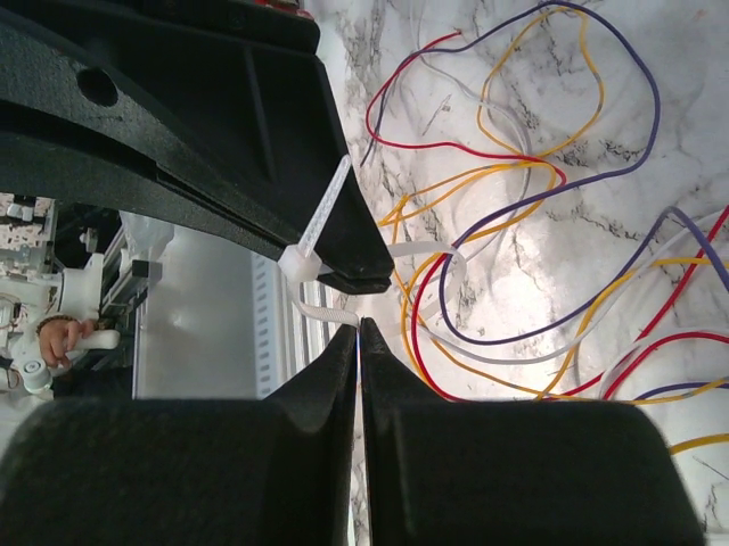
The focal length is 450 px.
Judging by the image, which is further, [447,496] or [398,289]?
[398,289]

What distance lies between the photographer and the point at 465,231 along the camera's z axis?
0.798ft

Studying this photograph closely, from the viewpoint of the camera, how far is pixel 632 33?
0.189m

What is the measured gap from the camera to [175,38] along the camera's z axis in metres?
0.119

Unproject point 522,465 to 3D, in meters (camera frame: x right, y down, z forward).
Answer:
(0.011, 0.013, 0.030)

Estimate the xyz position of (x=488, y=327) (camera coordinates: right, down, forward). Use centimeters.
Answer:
(6.1, 2.6, 22.5)

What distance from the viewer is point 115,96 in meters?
0.105

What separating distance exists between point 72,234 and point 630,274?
9.740ft

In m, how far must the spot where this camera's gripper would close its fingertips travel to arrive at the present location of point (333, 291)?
0.184

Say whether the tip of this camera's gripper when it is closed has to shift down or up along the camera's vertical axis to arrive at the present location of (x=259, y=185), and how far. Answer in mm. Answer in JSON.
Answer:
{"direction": "up", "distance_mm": 40}

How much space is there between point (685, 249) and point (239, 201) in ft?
0.523

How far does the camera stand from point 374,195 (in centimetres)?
30.8

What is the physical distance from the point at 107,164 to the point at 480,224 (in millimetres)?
173

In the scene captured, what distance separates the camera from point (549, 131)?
0.213 m

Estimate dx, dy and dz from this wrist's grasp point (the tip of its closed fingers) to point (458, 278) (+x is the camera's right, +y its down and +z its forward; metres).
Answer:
(0.055, -0.017, 0.095)

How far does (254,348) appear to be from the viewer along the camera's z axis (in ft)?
1.360

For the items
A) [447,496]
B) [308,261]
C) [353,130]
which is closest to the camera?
[447,496]

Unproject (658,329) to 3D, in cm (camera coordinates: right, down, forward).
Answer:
(11.0, 2.0, 16.8)

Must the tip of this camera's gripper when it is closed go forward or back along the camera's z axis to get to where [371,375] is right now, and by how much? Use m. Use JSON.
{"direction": "back", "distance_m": 0.054}

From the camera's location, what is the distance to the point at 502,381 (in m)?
0.215

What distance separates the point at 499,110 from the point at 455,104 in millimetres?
34

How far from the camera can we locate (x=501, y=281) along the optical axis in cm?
22.3

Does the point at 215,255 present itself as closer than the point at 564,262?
No

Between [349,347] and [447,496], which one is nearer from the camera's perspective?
[447,496]

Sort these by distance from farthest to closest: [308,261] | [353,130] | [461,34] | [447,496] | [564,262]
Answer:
[353,130]
[461,34]
[564,262]
[308,261]
[447,496]

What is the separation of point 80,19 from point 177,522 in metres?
0.125

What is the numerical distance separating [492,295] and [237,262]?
0.316 metres
